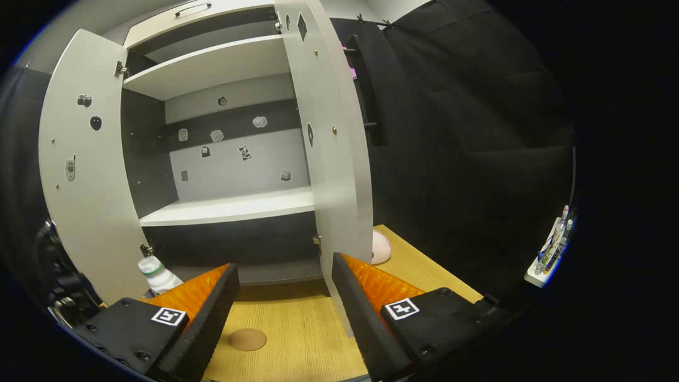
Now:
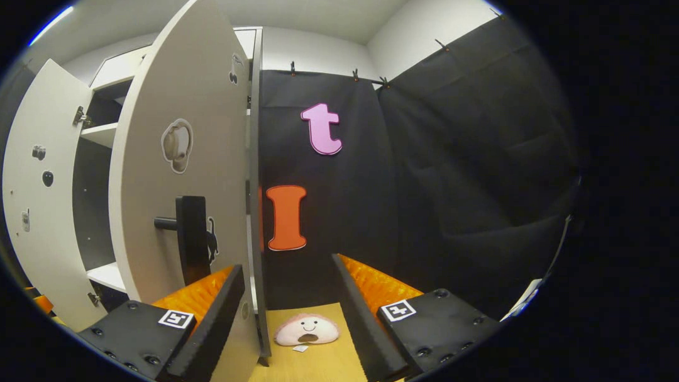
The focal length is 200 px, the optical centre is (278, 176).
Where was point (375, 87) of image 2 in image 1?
[380, 27]
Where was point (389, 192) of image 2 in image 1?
[410, 114]
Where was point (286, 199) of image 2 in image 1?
hidden
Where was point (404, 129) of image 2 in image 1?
[414, 60]
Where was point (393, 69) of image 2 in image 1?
[393, 14]
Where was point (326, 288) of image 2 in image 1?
hidden
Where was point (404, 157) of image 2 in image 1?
[418, 84]
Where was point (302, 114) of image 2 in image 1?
hidden
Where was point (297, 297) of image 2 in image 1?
hidden
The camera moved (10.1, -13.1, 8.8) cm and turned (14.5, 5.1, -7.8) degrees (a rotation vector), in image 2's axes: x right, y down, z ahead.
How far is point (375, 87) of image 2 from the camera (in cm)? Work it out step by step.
Match in image 1: (380, 27)
Lens distortion: too large to triangulate
Depth by eye ~ 102.1 cm
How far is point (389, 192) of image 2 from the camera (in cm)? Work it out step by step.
Match in image 1: (410, 114)
Lens distortion: too large to triangulate
Depth by eye ~ 83.6 cm
